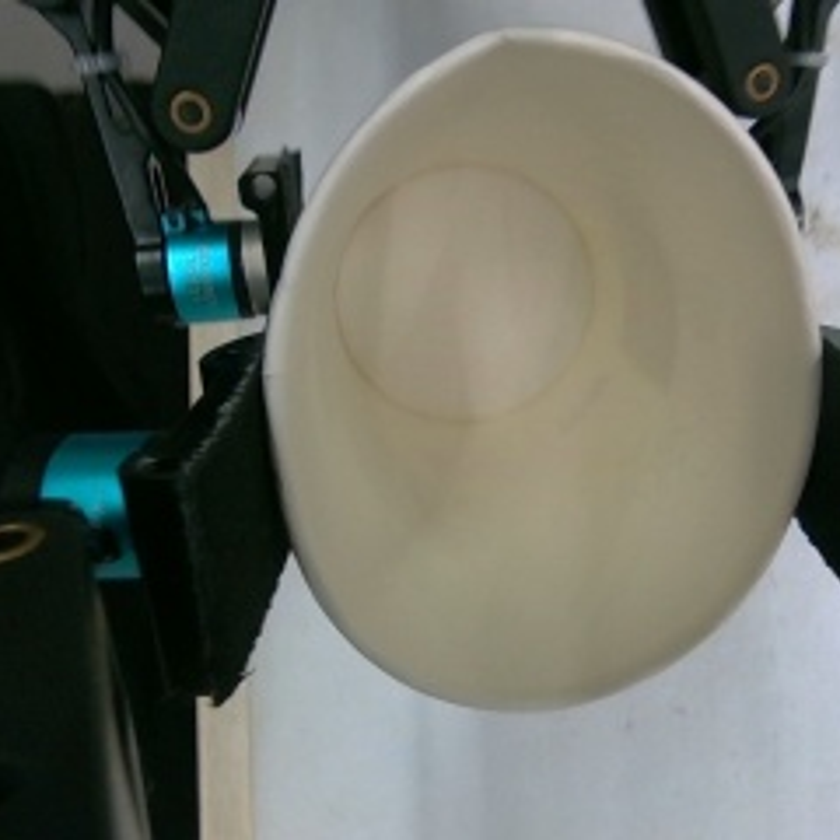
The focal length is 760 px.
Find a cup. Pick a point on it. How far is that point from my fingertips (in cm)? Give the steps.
Where the fingertips would meet: at (542, 463), depth ≈ 11.2 cm
Cup: at (530, 435), depth ≈ 13.4 cm
Forward = object depth - fingertip depth = 13.4 - 11.2 = 2.2 cm
Right of the fingertips ≈ 0.0 cm
Down from the fingertips ≈ -0.4 cm
Straight-line distance = sqrt(forward^2 + right^2 + down^2) = sqrt(2.2^2 + 0.0^2 + (-0.4)^2) = 2.2 cm
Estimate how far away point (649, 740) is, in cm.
19.7
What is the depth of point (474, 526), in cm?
11.3
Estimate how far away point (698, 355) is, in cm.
11.0
